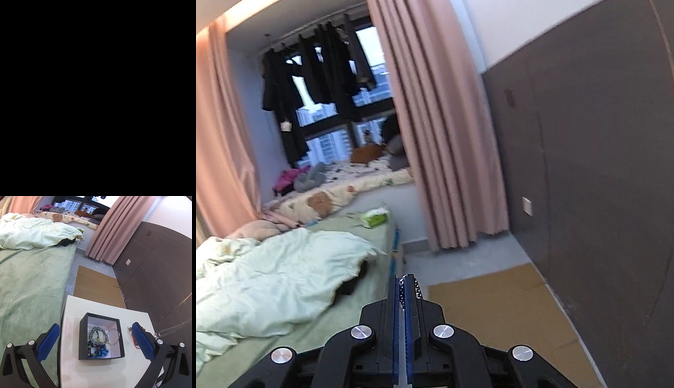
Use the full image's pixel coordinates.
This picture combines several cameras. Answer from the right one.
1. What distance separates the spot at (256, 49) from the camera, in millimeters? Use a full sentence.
Measured from the camera, the spot at (256, 49) is 1927 millimeters away.
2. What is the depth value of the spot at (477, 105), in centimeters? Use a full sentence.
The depth of the spot at (477, 105) is 162.0 centimeters.
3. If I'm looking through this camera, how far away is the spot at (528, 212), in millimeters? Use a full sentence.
The spot at (528, 212) lies at roughly 1462 millimeters from the camera.
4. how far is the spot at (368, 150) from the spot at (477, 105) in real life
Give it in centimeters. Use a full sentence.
The spot at (477, 105) and the spot at (368, 150) are 123.6 centimeters apart.
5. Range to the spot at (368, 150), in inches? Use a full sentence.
Looking through the camera, the spot at (368, 150) is about 94.9 inches away.
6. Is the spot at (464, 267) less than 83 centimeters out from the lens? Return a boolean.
False
